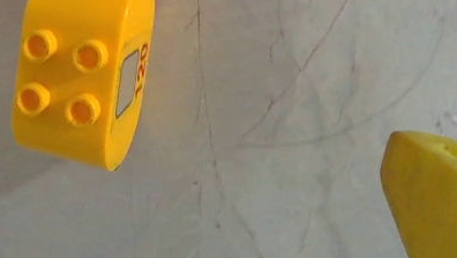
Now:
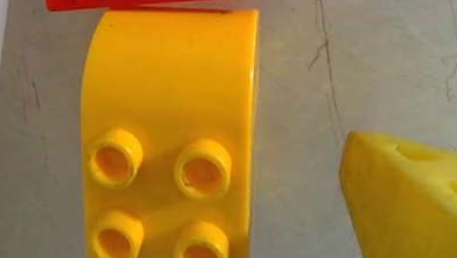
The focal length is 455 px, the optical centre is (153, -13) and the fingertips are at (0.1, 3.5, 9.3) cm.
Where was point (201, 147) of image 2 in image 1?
[90, 41]
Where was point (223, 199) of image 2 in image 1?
[98, 73]
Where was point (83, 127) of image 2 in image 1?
[24, 27]
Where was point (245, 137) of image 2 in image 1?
[118, 40]
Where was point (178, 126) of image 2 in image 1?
[80, 30]
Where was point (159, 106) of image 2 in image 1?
[71, 17]
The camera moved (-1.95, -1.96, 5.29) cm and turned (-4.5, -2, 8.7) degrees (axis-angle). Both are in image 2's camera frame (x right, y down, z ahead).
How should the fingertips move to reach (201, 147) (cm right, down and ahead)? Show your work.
Match in image 1: (90, 41)
Lens distortion: small
With the camera's turn undone = (90, 41) rotated by (4.5, 2, -8.7) degrees = (113, 13)
Parallax in y = 13 - 147 = -134 px
Pixels from centre = 13 - (-13) = 26 px
Depth = (focal length * move down - pixels from centre * move ahead) / parallax = (455 * (-1.96) - 26 * 5.29) / (-134) = (-891.8 - 137.54) / (-134) = -1029.34 / (-134) = 7.7 cm
Right of the camera = (x - centre x) * depth / focal length = (201 - 153) * 7.7 / 455 = 0.8 cm
Down from the camera = (y - centre y) * depth / focal length = (147 - (-13)) * 7.7 / 455 = 2.7 cm
Offset = (right, down, depth) - fingertips = (0.8, 2.7, 7.7) - (0.1, 3.5, 9.3) = (0.7, -0.8, -1.6) cm
Between the fingers? maybe
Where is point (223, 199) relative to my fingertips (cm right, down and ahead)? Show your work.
Match in image 1: (98, 73)
Lens distortion: small
With the camera's turn undone = (98, 73) rotated by (4.5, 2, -8.7) degrees = (125, 42)
Parallax in y = 42 - 199 = -157 px
Pixels from centre = 42 - (-13) = 55 px
Depth = (focal length * move down - pixels from centre * move ahead) / parallax = (455 * (-1.96) - 55 * 5.29) / (-157) = (-891.8 - 290.95) / (-157) = -1182.75 / (-157) = 7.5 cm
Right of the camera = (x - centre x) * depth / focal length = (223 - 153) * 7.5 / 455 = 1.2 cm
Down from the camera = (y - centre y) * depth / focal length = (199 - (-13)) * 7.5 / 455 = 3.5 cm
Offset = (right, down, depth) - fingertips = (1.2, 3.5, 7.5) - (0.1, 3.5, 9.3) = (1.1, 0.0, -1.8) cm
Between the fingers? yes
